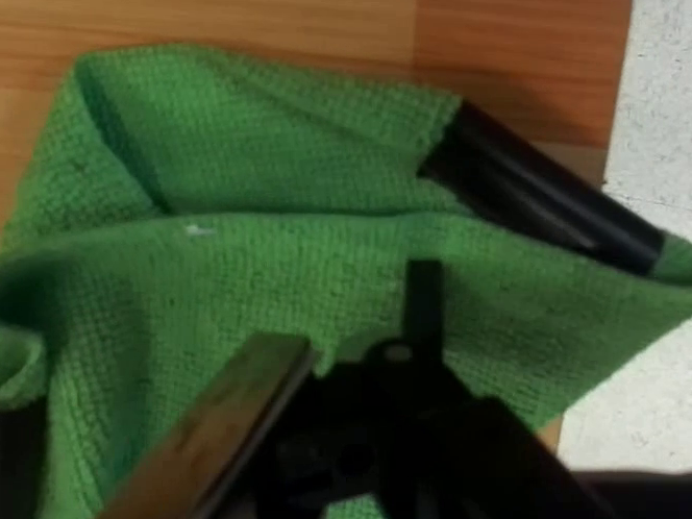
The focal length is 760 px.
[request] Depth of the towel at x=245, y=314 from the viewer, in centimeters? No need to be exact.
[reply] It's about 17cm away.
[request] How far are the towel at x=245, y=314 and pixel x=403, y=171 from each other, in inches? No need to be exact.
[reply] Estimated: 2in.
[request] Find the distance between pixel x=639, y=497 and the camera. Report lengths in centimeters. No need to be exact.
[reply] Roughly 9cm from the viewpoint.
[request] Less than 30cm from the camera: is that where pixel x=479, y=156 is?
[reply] Yes
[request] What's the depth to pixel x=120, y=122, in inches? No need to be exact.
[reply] About 6in from the camera.
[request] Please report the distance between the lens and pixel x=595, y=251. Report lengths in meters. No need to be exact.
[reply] Estimated at 0.14m.
